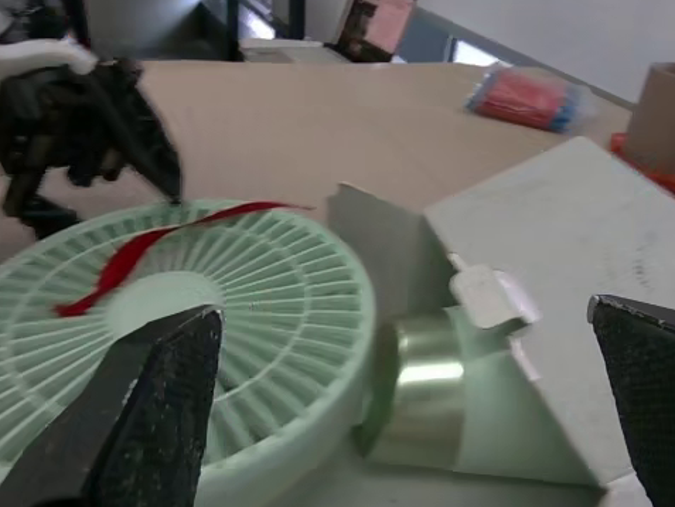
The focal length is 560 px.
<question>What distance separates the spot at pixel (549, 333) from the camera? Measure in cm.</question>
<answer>About 18.5 cm</answer>
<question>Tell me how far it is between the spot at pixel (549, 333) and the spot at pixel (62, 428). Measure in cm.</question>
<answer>About 16.0 cm</answer>
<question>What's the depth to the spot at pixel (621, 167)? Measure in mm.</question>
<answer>About 243 mm</answer>
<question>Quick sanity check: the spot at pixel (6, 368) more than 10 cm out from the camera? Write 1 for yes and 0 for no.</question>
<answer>1</answer>
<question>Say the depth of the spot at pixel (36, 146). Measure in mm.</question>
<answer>About 273 mm</answer>
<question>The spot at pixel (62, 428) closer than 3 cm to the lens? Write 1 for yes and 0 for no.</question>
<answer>0</answer>
